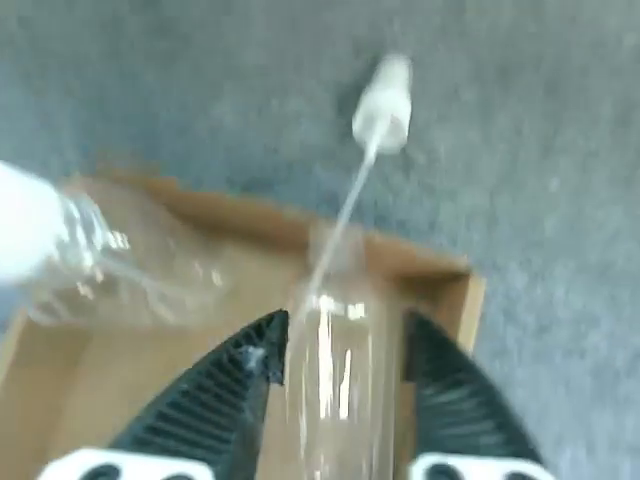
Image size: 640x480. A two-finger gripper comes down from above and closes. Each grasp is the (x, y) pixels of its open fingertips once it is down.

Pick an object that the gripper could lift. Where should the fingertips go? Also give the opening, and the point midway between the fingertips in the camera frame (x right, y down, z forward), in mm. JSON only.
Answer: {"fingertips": [[333, 104], [433, 112]], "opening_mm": 45, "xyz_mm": [23, -60, 204]}

